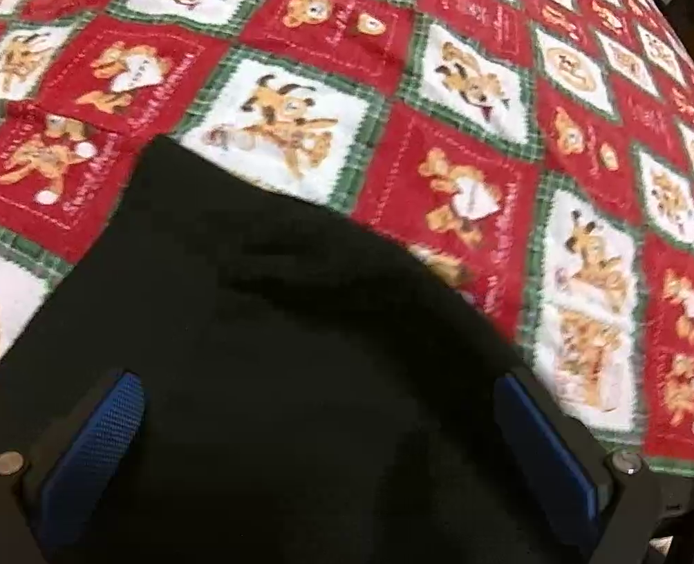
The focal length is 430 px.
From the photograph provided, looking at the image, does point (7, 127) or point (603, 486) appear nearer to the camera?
point (603, 486)

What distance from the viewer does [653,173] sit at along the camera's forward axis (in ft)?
0.879

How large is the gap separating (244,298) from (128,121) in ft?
0.363

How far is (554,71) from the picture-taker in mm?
277

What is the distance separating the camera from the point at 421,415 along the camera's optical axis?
0.150 meters

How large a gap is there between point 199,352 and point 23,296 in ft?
0.267

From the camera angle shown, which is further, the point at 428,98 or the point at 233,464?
the point at 428,98

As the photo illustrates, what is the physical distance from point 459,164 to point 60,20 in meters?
0.273

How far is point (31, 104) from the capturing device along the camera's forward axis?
16.7 cm

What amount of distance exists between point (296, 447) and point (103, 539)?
79mm

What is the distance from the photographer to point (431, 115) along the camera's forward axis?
221 mm

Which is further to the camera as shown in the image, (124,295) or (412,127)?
(412,127)

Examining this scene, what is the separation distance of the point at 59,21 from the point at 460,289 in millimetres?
296

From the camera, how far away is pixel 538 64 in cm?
27.3

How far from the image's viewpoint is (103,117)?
0.173 metres

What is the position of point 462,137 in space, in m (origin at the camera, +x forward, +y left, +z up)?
(0.222, -0.066, 0.080)

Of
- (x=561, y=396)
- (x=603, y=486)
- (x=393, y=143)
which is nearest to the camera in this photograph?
(x=603, y=486)

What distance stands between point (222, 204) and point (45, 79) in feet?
0.485

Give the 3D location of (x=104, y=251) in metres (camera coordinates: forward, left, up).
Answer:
(0.145, 0.094, 0.010)

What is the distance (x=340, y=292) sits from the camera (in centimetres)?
15.4

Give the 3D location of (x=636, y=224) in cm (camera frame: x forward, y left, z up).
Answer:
(23.9, -20.0, 3.5)

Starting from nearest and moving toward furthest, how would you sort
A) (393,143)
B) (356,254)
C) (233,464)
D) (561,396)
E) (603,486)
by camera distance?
1. (603,486)
2. (233,464)
3. (356,254)
4. (561,396)
5. (393,143)

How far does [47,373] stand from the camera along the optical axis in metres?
0.122
